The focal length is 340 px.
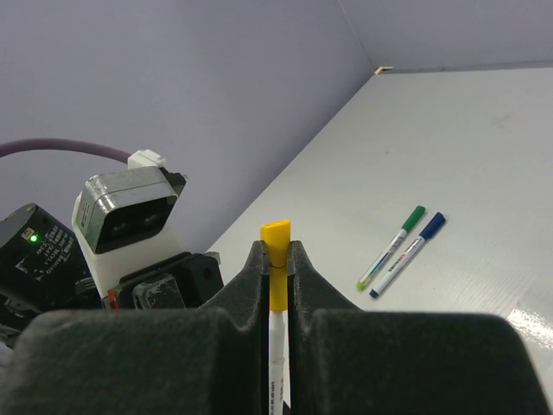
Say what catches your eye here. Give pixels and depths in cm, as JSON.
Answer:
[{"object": "blue-capped pen", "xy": [410, 252], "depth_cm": 42.9}, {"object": "green-capped pen", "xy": [393, 246], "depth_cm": 45.3}]

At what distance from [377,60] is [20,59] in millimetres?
719

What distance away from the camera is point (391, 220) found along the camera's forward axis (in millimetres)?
492

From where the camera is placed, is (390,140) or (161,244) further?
(390,140)

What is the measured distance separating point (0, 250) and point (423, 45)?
750 mm

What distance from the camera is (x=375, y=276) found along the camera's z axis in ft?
1.467

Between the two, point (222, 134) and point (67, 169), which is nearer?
point (67, 169)

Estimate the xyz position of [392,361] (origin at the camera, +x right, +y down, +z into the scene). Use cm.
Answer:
(1.0, 1.4, 3.2)

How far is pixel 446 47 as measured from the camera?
2.105ft

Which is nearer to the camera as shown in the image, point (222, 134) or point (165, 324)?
point (165, 324)

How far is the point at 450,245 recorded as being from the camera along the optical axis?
411mm

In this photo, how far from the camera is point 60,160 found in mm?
600

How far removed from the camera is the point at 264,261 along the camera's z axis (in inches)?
4.54

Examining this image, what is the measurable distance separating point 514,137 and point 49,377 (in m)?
0.554

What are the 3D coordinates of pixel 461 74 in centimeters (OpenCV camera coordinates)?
(32.8, -25.1, 61.3)

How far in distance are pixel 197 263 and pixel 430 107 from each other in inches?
22.00

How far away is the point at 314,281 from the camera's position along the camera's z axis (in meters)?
0.097

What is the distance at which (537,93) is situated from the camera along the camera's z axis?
0.479 m
